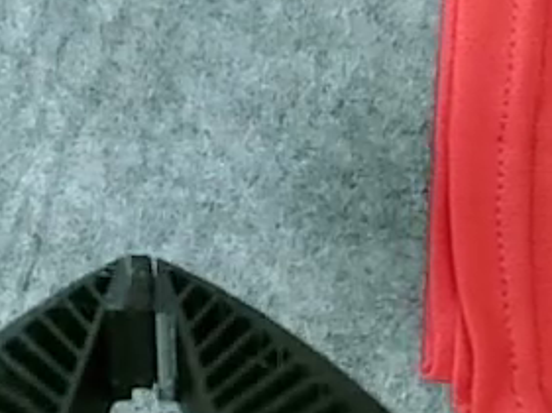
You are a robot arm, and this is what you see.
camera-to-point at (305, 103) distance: 18.5 centimetres
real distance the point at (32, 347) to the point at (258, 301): 8.6 centimetres
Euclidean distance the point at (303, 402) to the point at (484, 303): 9.4 centimetres
